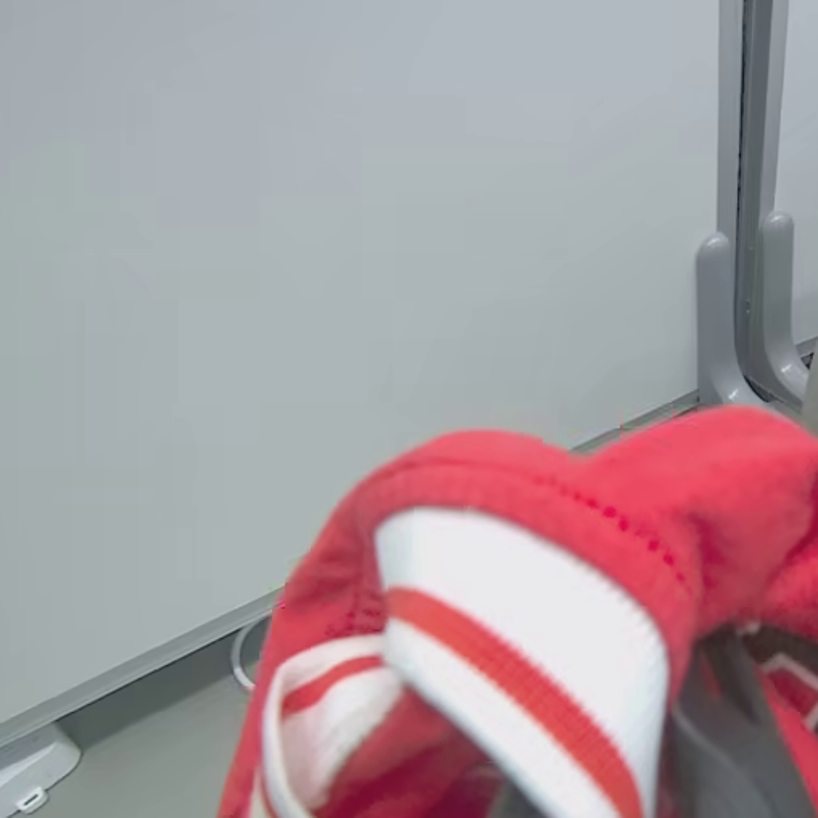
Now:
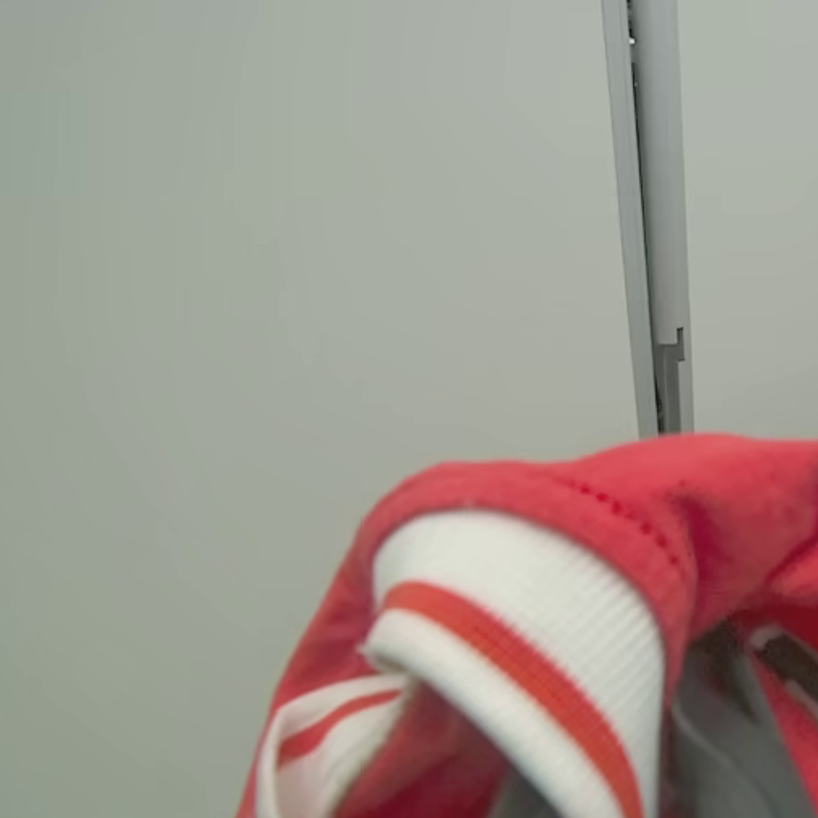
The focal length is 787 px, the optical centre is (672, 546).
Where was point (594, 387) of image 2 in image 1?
out of view
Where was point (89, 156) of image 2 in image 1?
out of view
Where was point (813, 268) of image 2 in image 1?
out of view
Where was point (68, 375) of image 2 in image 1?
out of view
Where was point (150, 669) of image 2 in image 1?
[123, 271]
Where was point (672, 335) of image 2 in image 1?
out of view
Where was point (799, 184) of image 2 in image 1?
out of view
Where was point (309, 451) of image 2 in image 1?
out of view
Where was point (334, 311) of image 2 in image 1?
out of view
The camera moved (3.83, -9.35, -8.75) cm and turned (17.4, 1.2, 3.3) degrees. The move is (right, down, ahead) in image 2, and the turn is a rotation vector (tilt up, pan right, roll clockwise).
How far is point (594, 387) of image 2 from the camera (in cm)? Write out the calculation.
In image 1: out of view, so can't triangulate
Estimated depth ≈ 75.2 cm
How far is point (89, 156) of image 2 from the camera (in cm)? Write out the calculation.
In image 1: out of view, so can't triangulate
Estimated depth ≈ 46.1 cm
